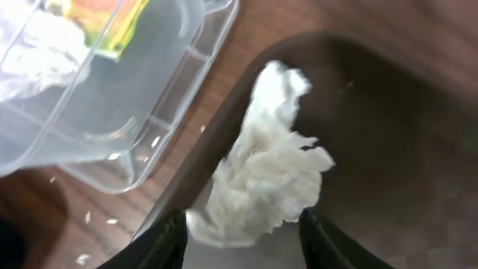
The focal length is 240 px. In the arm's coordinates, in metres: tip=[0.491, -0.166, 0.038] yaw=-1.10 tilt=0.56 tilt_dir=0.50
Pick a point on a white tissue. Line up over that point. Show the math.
White tissue: at (259, 200)
Where the gripper would land: (238, 216)
Error right in the image ≈ 0.008 m
Error up in the image ≈ 0.007 m
Image right, in the arm's axes = (cos(yaw), sin(yaw)) = (cos(-1.10), sin(-1.10)) = (0.454, -0.891)
Image up, in the arm's axes = (-sin(yaw), cos(yaw)) = (0.891, 0.454)
Move = error right * image right + error up * image up = 0.008 * (0.454, -0.891) + 0.007 * (0.891, 0.454) = (0.010, -0.004) m
New position = tip + move = (0.491, -0.166) + (0.010, -0.004) = (0.501, -0.170) m
Distance to move = sqrt(0.010^2 + (-0.004)^2) = 0.011 m
Lined up before the move (within 0.02 m)? 0.011 < 0.02, so yes
